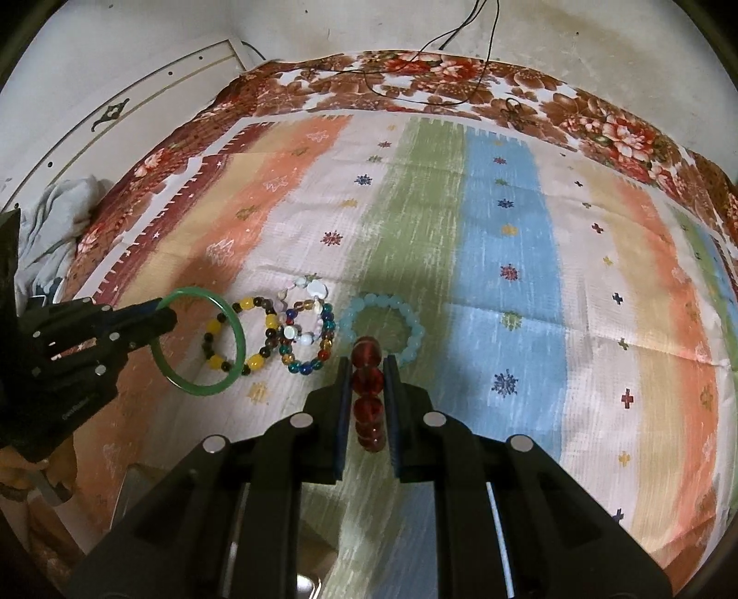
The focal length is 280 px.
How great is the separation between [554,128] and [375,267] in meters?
0.601

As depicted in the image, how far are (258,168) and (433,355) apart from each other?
1.298ft

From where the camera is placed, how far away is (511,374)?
207 mm

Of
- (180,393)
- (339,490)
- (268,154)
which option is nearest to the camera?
(339,490)

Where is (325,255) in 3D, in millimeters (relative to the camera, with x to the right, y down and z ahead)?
(-46, -45, 292)

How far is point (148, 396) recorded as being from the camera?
0.664ft

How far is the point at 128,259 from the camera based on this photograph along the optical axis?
321 millimetres

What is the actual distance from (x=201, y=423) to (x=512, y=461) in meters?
0.236

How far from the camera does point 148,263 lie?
31.1cm

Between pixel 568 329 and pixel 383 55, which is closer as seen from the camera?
pixel 568 329

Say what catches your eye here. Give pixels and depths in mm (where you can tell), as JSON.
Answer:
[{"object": "multicoloured glass bead bracelet", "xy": [325, 352]}, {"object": "floral blanket", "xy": [415, 74], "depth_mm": 604}, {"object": "red bead bracelet", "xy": [367, 379]}, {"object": "pale blue bead bracelet", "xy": [410, 317]}, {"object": "striped cloth", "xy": [507, 276], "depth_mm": 260}]

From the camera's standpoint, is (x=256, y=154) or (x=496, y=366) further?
(x=256, y=154)

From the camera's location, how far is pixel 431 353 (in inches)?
8.86

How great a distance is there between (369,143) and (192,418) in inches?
17.84

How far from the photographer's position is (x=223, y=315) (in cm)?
25.3

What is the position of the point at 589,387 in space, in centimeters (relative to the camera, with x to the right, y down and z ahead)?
(19.8, 8.0, 18.8)

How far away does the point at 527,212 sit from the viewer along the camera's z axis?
12.25 inches

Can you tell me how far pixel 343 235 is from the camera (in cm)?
30.6
